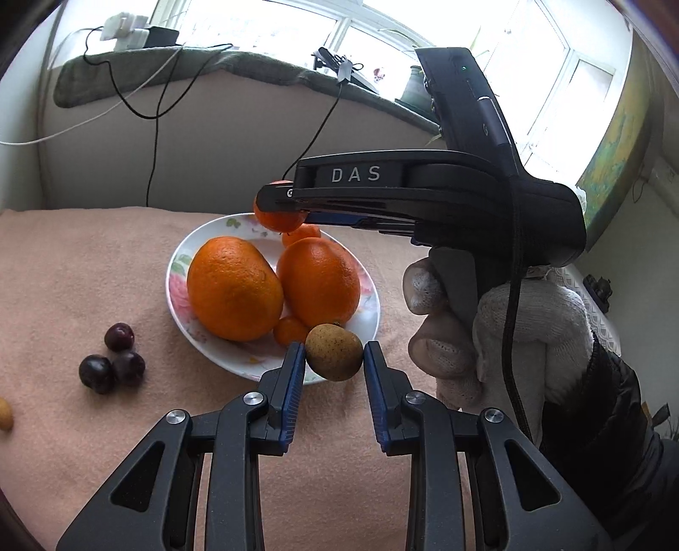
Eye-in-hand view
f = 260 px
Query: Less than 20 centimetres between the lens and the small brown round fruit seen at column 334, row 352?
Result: yes
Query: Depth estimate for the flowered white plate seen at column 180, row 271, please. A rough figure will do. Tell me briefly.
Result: I'd say 18 centimetres.
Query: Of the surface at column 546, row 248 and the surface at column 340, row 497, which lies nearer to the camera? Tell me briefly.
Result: Closer: the surface at column 546, row 248
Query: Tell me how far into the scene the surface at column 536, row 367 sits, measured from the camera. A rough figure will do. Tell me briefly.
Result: Around 9 centimetres.
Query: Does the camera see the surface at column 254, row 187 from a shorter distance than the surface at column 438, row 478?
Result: no
